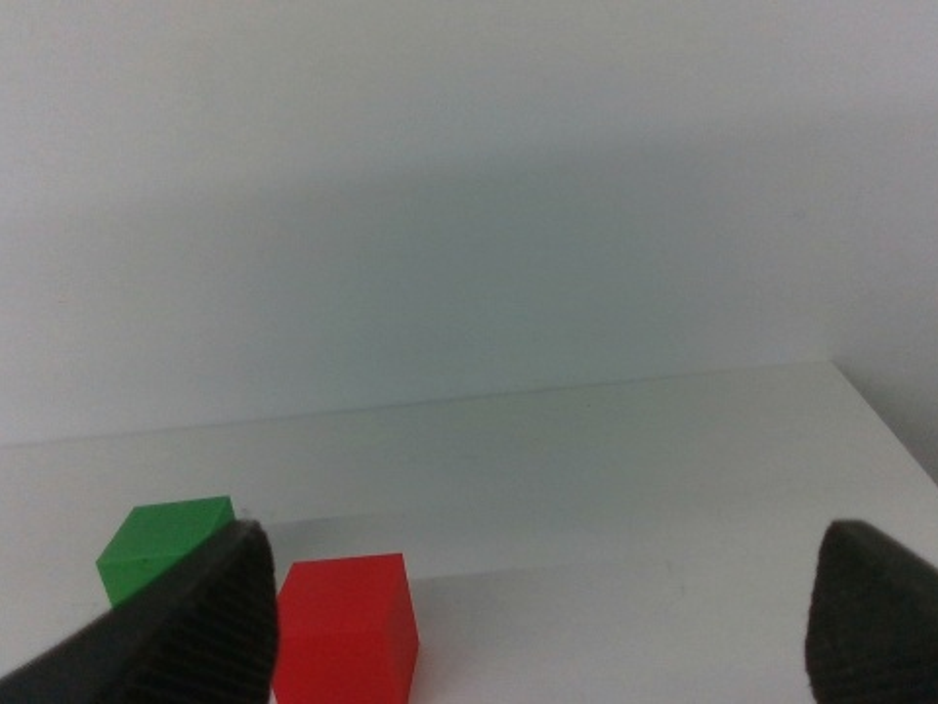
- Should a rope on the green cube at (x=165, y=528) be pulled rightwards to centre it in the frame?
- Yes.
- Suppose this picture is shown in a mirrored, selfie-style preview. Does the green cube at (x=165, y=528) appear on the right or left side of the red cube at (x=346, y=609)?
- Right.
